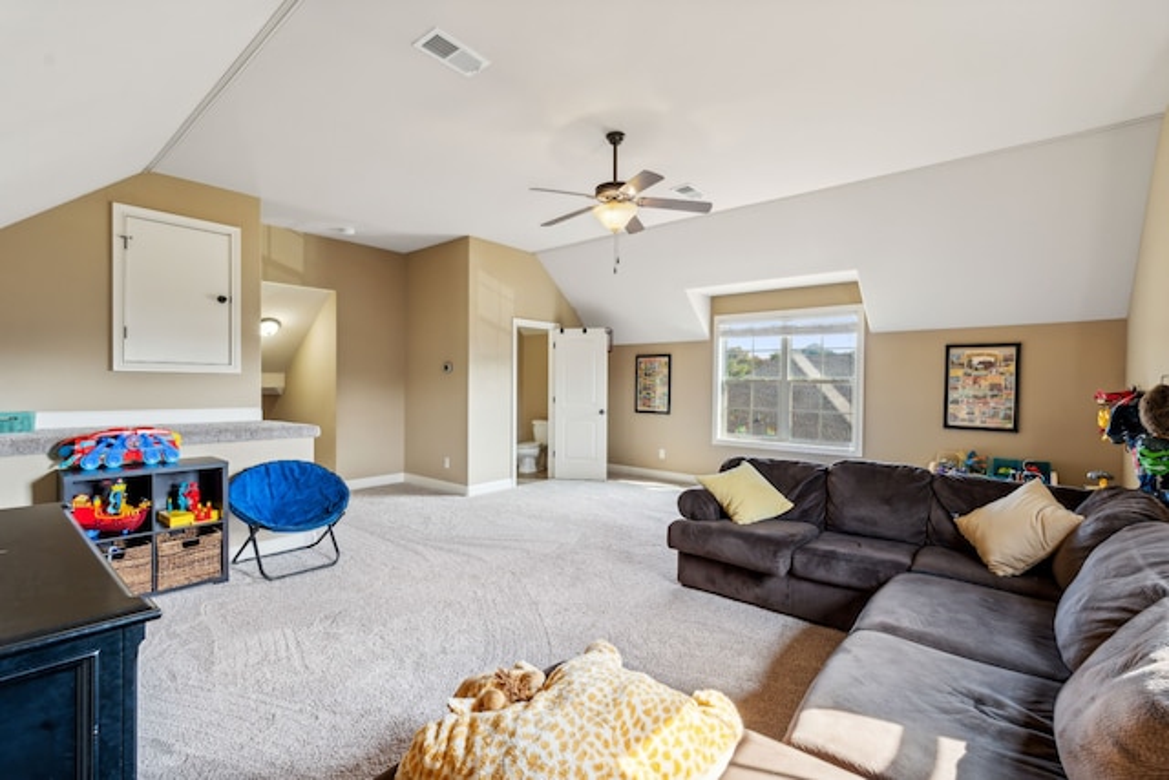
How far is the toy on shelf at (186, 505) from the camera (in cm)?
337.7
